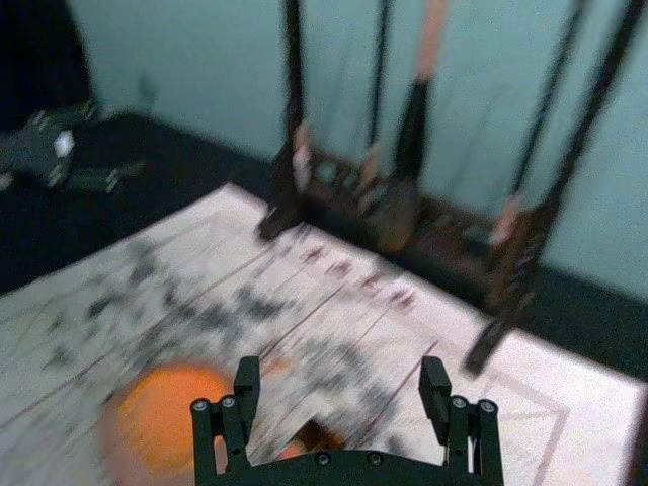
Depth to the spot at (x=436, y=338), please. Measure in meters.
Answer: Roughly 0.335 m.
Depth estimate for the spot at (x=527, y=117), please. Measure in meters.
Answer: It's roughly 0.366 m from the lens.
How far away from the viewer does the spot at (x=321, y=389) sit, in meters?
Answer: Maybe 0.299 m.
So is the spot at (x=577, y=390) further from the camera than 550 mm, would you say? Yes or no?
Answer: No
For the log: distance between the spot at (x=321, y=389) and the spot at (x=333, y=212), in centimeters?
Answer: Roughly 24.2 cm in a straight line.
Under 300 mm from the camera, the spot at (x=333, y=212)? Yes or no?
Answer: No
